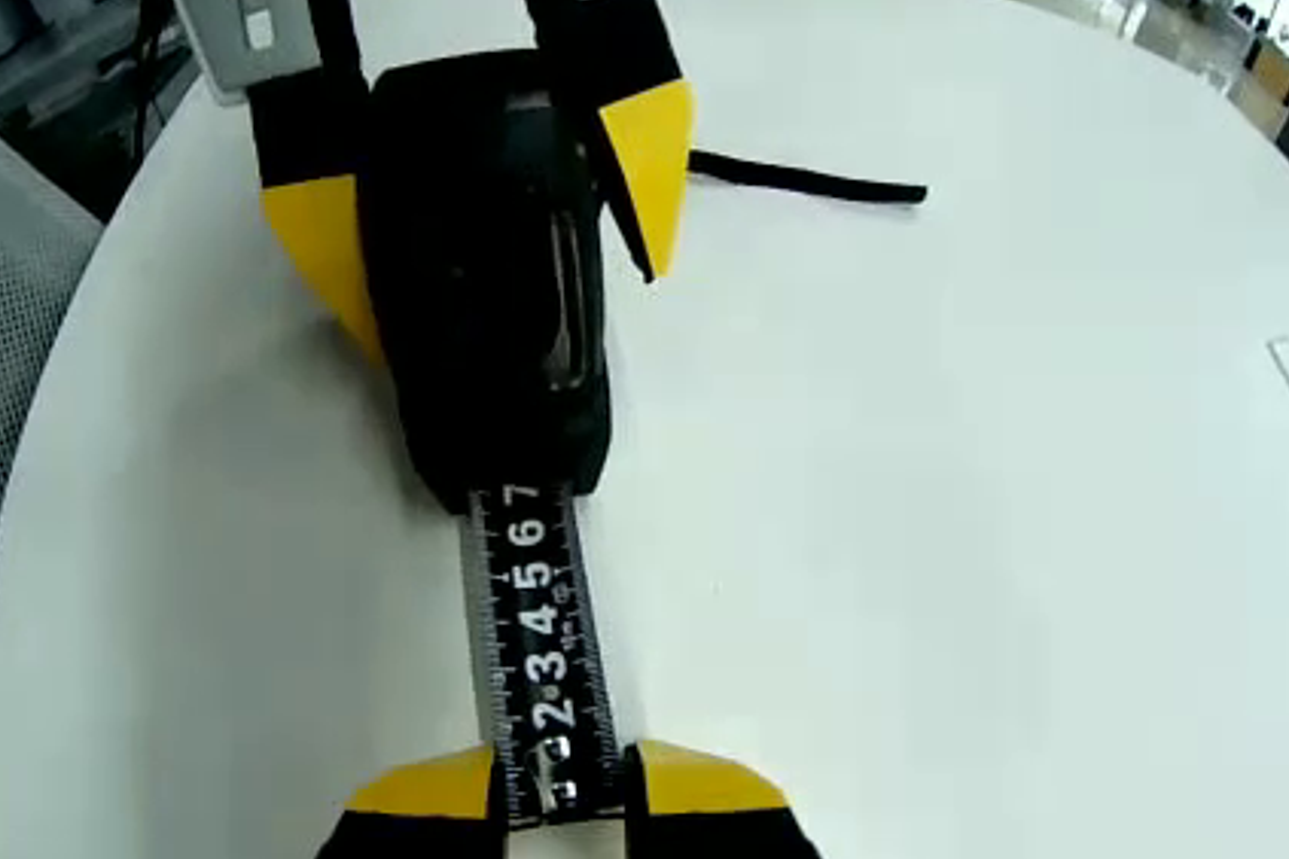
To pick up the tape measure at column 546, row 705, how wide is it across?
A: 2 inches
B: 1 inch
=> B: 1 inch
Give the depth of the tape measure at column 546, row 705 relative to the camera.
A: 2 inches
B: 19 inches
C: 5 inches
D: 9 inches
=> C: 5 inches
